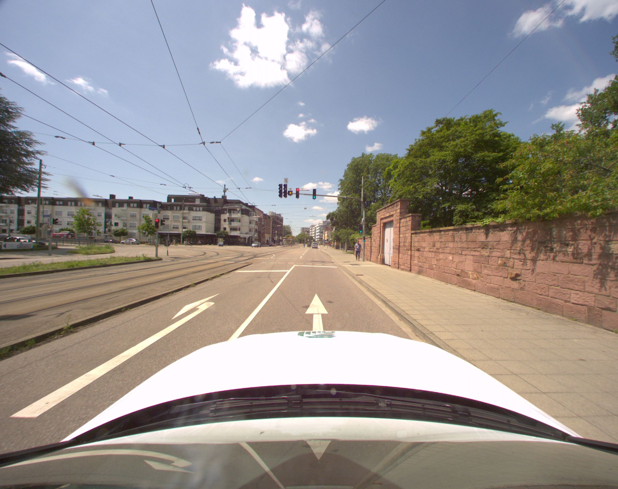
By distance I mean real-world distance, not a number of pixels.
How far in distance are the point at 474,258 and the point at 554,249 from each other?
2.31 m

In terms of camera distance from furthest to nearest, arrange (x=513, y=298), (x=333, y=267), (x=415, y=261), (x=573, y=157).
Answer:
1. (x=333, y=267)
2. (x=415, y=261)
3. (x=513, y=298)
4. (x=573, y=157)

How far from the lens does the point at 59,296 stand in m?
5.89

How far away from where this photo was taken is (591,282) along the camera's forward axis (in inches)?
155

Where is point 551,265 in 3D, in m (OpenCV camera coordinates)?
(4.74, 0.45, 4.60)

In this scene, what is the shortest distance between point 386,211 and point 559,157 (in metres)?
10.6

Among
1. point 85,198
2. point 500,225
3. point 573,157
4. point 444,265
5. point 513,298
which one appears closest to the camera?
point 573,157

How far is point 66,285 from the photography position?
7254 millimetres

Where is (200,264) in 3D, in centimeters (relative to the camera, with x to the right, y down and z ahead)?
(-728, 134, 1493)

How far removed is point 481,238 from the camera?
6.53 metres

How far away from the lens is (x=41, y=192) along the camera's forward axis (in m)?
31.4

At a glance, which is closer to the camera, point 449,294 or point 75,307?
point 75,307

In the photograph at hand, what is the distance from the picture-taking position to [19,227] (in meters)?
67.1

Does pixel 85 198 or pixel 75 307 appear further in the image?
pixel 85 198

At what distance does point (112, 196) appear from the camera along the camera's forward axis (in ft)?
228

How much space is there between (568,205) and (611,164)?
71.3 inches

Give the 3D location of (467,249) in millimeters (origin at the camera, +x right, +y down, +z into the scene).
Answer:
(4756, 202, 7111)

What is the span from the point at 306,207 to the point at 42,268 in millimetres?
39398

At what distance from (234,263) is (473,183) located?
17.7 metres

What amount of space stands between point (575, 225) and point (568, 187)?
77 cm

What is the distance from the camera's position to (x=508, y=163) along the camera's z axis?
497cm

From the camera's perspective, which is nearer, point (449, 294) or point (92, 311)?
point (92, 311)

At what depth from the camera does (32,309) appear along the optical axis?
489cm
